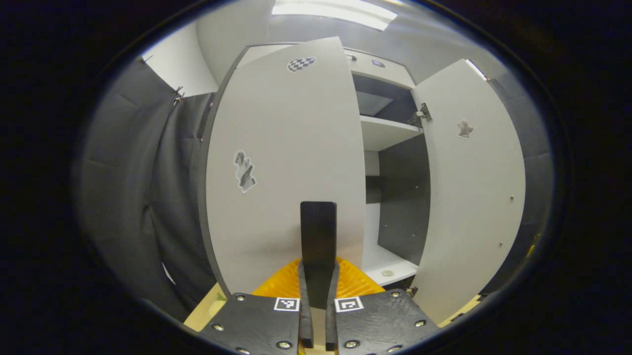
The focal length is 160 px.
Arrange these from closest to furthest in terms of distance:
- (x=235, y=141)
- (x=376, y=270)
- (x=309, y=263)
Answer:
(x=309, y=263)
(x=235, y=141)
(x=376, y=270)

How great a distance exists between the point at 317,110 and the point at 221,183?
0.480 ft

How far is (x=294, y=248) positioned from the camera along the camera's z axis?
6.33 inches

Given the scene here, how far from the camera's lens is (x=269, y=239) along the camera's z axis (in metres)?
0.156

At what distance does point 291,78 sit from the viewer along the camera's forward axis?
17.4 cm

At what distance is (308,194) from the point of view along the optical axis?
0.549 feet

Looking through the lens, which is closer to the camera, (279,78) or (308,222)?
(308,222)

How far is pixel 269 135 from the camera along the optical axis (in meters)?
0.163

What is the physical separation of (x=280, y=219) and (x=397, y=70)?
0.493m

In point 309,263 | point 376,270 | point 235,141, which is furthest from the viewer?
point 376,270

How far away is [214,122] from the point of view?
14.9 cm

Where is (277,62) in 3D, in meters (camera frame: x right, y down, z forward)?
(-0.056, -0.203, 0.173)

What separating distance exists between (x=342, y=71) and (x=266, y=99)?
0.135 meters

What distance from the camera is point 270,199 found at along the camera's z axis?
0.159 meters

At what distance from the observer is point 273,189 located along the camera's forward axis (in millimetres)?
160

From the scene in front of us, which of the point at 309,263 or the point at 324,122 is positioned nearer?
the point at 309,263

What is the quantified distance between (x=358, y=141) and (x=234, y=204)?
165mm

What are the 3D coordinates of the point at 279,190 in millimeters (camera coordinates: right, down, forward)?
(-36, 13, 161)

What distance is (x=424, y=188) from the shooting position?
0.330 m

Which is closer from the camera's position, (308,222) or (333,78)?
(308,222)

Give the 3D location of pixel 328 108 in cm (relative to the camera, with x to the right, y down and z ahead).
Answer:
(1.8, -10.2, 18.0)

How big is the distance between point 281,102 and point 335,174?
0.119 metres
